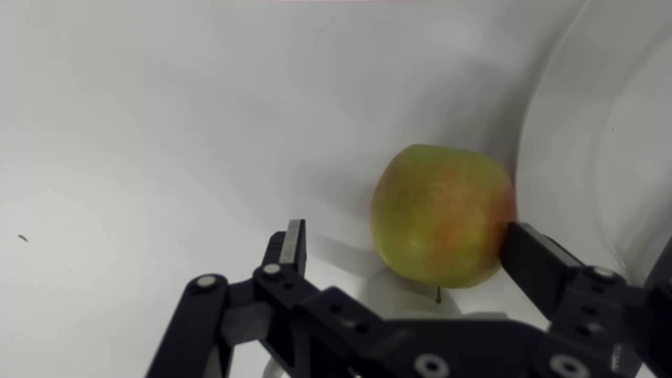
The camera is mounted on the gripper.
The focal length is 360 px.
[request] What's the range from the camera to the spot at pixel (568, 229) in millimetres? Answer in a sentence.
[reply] That's 197mm.
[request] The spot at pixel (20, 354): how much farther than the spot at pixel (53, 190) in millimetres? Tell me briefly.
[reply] Approximately 42mm.
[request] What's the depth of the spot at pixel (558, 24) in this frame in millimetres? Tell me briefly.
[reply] Estimated at 181mm.
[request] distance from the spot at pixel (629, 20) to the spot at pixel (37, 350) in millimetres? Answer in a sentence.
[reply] It comes to 440mm.
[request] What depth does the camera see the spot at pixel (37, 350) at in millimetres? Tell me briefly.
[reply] About 282mm.
